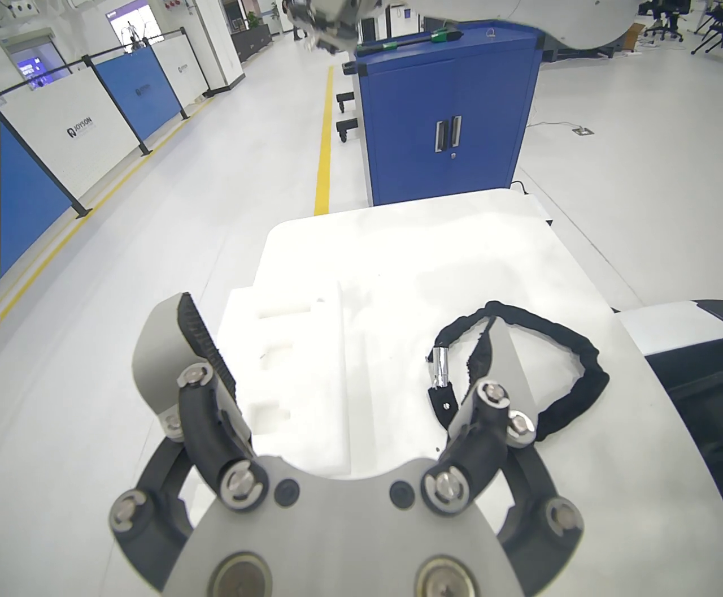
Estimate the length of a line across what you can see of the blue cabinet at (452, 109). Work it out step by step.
Physical size ~ 63.7 cm
Edges: (359, 123), (532, 98)
Size in the image = sqrt((532 - 359)**2 + (123 - 98)**2) = 175 px
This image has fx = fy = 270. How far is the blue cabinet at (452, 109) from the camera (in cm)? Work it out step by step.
Distance from the camera = focal length * physical size / size in the image = 270 * 63.7 / 175 = 98.3 cm
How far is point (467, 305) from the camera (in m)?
0.433
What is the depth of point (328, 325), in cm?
41.1
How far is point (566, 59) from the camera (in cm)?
309.8
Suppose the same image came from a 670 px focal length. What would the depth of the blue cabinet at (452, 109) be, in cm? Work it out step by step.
Distance from the camera = focal length * physical size / size in the image = 670 * 63.7 / 175 = 243.9 cm
